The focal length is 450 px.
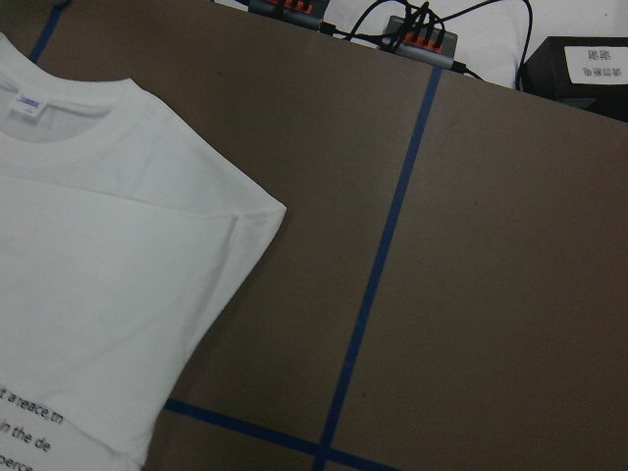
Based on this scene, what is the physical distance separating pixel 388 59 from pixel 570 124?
20.3cm

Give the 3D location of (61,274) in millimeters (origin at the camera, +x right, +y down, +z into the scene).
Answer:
(-234, 37, 418)

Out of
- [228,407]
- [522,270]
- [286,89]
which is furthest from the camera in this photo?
[286,89]

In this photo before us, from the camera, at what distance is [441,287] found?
43.3 cm

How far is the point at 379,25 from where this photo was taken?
1.986 ft

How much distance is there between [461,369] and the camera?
0.417m

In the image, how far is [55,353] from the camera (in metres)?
0.401

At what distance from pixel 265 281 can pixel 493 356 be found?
22.3 centimetres

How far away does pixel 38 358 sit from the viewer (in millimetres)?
399

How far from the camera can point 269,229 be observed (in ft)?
1.429

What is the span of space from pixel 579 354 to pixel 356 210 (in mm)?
249

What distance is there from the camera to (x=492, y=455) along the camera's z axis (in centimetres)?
40.2

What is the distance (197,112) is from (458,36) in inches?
14.80

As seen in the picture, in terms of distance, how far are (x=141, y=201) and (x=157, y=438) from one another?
214mm

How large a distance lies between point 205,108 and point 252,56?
2.98 inches

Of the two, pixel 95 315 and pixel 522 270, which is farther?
pixel 522 270

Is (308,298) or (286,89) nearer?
(308,298)

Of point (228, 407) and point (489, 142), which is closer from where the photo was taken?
point (228, 407)

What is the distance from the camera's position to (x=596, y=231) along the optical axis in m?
0.452

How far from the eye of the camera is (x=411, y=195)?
45.1 centimetres

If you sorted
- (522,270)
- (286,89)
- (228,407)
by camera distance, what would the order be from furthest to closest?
(286,89) > (522,270) > (228,407)

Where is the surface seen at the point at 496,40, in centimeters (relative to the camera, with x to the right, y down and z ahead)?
(24.5, -26.2, 61.4)

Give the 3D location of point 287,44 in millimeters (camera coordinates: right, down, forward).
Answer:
(-29, -200, 480)
